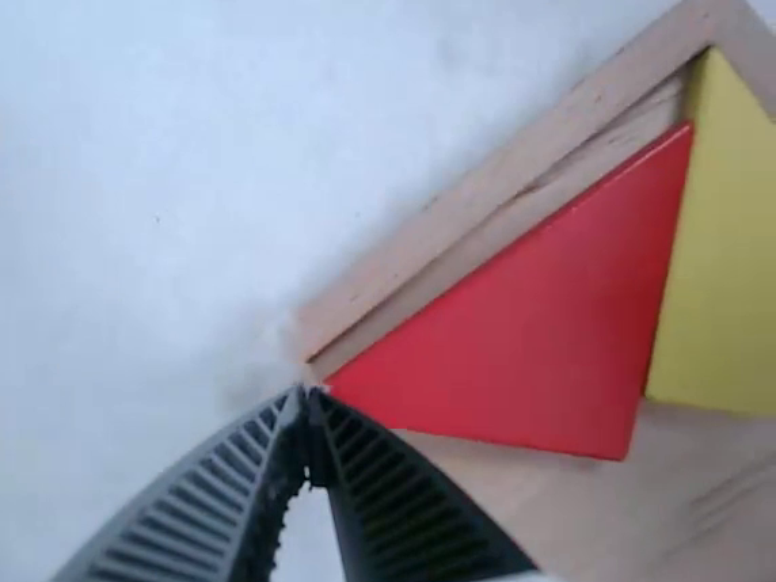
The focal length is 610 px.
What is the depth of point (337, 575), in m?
0.15
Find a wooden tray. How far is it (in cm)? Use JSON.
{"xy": [493, 190], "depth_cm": 13.0}
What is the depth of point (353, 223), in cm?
13.9
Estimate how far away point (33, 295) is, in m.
0.15
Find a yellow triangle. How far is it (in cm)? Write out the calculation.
Position in the image: (722, 244)
Edge pixels: (710, 407), (751, 91)
Size in the image = √((751 − 710)² + (407 − 91)²) = 319 px
Real size ≈ 6.4 cm
Depth = focal length × real size ÷ size in the image = 610 × 6.4 ÷ 319 = 12.2 cm
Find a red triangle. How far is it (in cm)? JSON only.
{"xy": [532, 353], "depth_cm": 12.9}
